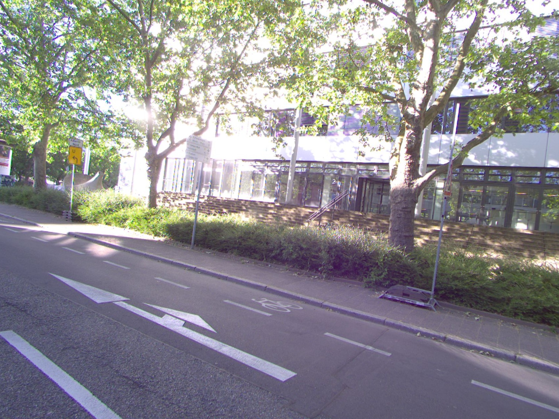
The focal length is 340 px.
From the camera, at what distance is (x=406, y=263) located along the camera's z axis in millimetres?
7743

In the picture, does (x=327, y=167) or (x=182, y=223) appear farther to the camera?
(x=327, y=167)

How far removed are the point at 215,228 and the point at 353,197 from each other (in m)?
12.9

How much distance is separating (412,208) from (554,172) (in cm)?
1757

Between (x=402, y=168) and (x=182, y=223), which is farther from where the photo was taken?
(x=182, y=223)

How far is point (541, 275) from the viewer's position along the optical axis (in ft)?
24.9

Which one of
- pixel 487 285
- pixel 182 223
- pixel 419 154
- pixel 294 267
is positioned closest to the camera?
pixel 487 285

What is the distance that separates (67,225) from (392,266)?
42.1ft

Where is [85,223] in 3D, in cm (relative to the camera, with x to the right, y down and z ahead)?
(-841, 60, 1541)

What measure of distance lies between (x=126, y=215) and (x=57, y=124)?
10596mm

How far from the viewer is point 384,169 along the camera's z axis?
86.0 feet

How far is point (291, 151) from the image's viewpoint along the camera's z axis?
83.0ft

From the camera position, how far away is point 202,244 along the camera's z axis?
457 inches

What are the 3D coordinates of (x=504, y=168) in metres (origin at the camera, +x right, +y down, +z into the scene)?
(11.96, -2.08, 17.83)

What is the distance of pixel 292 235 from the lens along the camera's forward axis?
9612 mm

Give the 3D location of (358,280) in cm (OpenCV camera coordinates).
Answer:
(195, 169, 837)

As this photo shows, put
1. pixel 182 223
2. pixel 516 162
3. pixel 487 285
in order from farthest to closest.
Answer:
pixel 516 162
pixel 182 223
pixel 487 285

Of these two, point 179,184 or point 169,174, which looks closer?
point 179,184

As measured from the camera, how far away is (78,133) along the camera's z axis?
21.9 metres

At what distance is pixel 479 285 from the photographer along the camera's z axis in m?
7.24

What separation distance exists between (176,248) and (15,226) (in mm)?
6262

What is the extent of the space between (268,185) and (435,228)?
17.8 meters

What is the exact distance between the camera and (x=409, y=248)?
8.42 meters
